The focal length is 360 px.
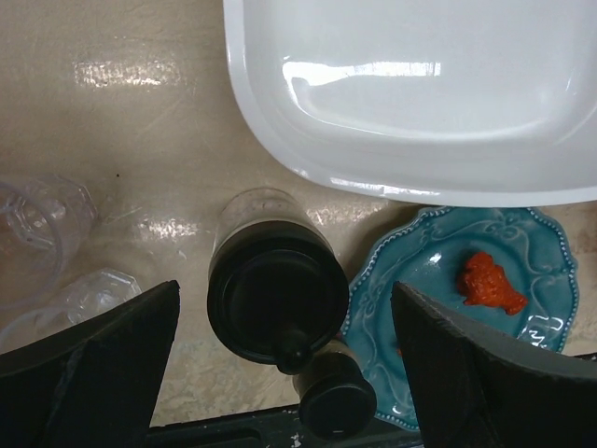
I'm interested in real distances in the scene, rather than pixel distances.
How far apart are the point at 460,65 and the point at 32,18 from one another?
0.26m

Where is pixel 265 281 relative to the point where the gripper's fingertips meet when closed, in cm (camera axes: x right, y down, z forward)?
(-0.8, -0.2, 0.1)

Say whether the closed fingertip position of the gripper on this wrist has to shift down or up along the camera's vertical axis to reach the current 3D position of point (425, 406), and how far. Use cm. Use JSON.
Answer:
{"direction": "down", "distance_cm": 2.9}

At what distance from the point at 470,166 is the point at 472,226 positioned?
0.06 meters

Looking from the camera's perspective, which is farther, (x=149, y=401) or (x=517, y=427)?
(x=149, y=401)

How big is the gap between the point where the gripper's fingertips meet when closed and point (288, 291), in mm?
5

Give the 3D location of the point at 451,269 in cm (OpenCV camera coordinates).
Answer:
(11.5, 3.3, 28.2)

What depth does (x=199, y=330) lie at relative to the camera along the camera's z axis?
0.27m

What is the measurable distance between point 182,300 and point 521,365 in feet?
0.78

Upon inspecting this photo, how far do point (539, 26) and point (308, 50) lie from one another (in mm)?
165

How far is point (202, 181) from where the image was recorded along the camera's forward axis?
242 mm

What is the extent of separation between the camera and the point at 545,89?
0.863 feet

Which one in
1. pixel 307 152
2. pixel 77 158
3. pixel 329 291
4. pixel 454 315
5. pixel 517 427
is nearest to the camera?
pixel 517 427

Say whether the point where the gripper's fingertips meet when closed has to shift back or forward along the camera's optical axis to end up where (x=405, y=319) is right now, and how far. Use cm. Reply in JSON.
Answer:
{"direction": "back", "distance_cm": 2.1}

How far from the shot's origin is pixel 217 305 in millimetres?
151

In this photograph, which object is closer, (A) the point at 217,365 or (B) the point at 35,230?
(B) the point at 35,230

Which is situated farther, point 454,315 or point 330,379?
point 330,379

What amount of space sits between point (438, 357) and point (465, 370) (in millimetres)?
16

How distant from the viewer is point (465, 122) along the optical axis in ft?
0.85

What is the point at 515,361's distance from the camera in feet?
0.23

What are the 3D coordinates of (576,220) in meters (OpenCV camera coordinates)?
(0.228, -0.005, 0.302)

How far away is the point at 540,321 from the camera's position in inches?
12.02

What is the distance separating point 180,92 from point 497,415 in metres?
0.23

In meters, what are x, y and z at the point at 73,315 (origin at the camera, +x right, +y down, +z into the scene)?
(-0.160, 0.061, 0.249)

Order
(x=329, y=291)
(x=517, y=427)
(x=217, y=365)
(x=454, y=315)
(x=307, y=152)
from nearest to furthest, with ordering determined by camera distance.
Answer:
(x=517, y=427)
(x=454, y=315)
(x=329, y=291)
(x=307, y=152)
(x=217, y=365)

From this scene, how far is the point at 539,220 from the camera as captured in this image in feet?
0.89

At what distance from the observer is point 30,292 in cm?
24.1
